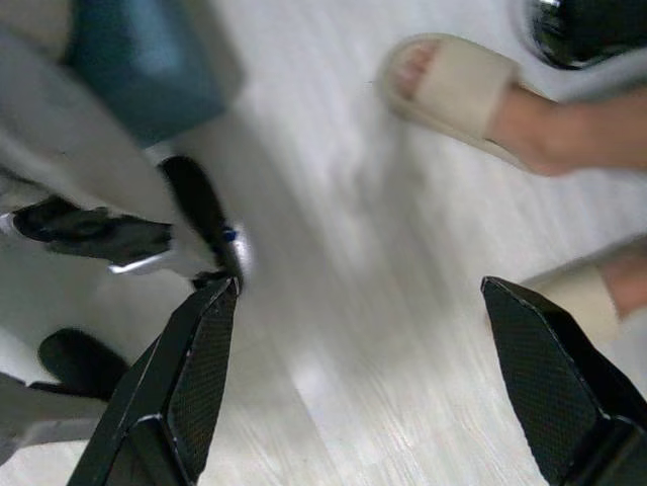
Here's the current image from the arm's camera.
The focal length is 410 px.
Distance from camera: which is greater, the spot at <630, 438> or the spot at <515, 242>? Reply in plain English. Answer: Between the spot at <630, 438> and the spot at <515, 242>, the greater distance from the camera belongs to the spot at <515, 242>.
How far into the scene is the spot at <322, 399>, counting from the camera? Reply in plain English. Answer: The camera depth at the spot at <322, 399> is 60.2 cm.
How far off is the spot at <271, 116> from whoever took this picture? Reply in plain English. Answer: Along the camera's viewing axis, the spot at <271, 116> is 55.4 cm out.
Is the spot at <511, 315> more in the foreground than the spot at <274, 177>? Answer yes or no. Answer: yes
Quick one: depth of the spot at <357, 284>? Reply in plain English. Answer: The camera's distance to the spot at <357, 284> comes out to 58.5 cm.
